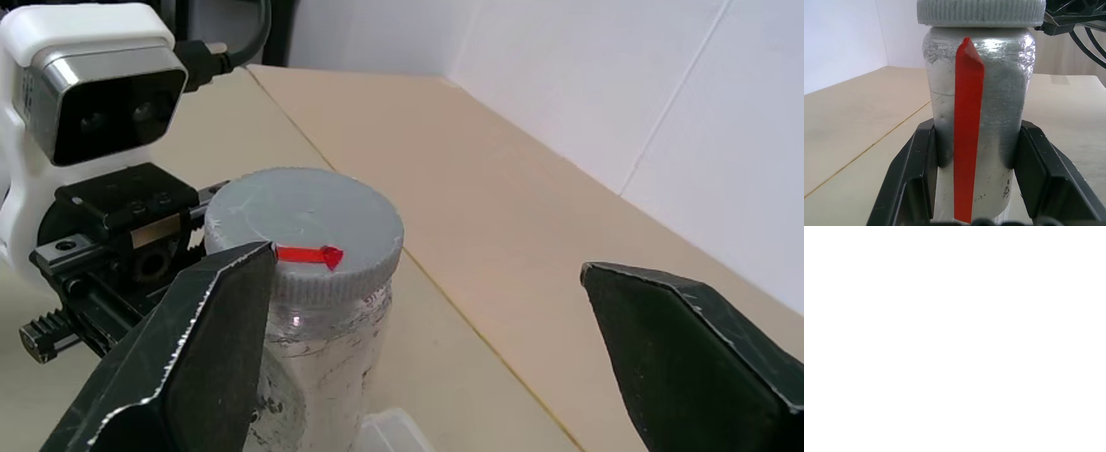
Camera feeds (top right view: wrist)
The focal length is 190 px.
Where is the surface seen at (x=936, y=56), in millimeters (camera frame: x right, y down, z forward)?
(-7, -20, 66)

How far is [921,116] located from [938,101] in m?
0.322

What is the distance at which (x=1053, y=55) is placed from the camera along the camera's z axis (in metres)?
0.862

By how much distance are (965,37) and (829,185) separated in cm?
26.1

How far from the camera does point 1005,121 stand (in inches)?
2.78

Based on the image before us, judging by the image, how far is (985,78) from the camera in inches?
2.48

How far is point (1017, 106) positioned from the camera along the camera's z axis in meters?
0.070

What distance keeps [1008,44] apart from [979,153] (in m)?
0.042

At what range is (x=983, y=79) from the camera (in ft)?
0.206

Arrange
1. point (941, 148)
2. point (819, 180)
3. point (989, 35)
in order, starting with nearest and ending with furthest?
point (989, 35)
point (941, 148)
point (819, 180)

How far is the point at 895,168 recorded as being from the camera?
0.064 m

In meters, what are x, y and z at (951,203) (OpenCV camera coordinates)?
(-0.002, 0.045, 0.093)

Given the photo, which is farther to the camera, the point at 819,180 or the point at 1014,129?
the point at 819,180

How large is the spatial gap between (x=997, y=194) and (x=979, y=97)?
5.3cm

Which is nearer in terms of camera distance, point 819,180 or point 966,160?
point 966,160

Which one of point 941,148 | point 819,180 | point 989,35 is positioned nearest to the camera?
point 989,35

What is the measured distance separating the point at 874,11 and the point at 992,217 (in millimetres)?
884

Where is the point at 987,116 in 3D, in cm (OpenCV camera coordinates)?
(1.2, 0.1, 6.8)

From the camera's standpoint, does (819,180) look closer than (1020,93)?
No

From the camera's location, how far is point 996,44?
0.200 feet

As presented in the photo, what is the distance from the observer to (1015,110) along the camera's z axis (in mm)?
70

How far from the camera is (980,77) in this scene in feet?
0.205
